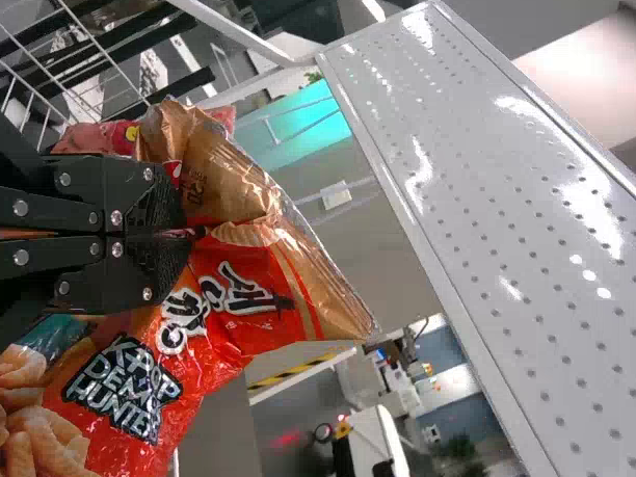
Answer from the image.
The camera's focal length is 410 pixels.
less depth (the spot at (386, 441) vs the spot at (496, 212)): spot at (496, 212)
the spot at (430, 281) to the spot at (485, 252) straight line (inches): 2.1
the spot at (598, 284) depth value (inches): 11.7
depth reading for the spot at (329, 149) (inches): 77.2
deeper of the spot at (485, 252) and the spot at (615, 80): spot at (615, 80)
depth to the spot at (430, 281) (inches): 13.3
